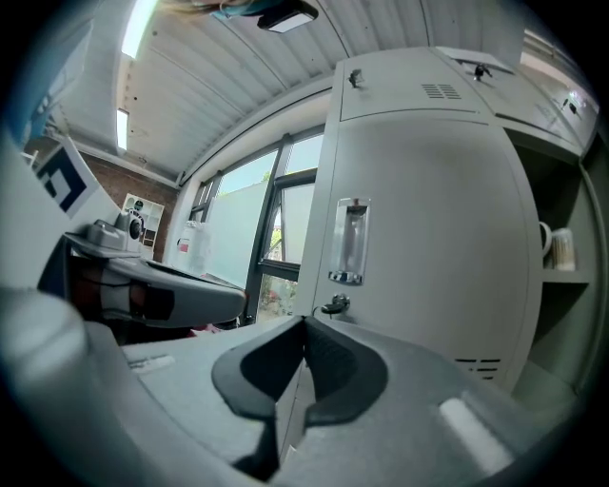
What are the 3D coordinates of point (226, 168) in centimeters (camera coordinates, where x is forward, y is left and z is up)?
(233.5, 146.2, 138.8)

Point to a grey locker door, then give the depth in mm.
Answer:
(428, 239), 122 mm

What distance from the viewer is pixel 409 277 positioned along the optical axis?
125 mm

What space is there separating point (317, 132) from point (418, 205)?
5.658ft

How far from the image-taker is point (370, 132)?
0.598 feet

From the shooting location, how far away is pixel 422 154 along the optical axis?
0.450 ft

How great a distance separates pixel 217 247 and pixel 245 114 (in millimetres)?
1951

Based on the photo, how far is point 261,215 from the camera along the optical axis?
53.20 inches

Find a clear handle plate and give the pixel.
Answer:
(351,243)

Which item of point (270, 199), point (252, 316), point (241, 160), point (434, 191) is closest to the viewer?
point (434, 191)

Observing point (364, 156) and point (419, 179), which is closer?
point (419, 179)

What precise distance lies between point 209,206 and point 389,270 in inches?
115.09

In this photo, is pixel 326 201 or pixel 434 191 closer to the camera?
pixel 434 191

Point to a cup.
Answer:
(561, 250)

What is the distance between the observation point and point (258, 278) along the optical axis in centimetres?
130.3

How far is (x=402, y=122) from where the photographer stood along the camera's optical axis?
15.7 centimetres

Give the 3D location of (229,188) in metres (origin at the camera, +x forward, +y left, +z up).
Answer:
(2.166, 1.256, 0.904)

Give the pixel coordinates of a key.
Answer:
(333,305)

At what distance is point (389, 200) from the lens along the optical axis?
0.497 ft

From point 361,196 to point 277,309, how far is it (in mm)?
1404

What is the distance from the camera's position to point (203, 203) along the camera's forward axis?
266.5 centimetres
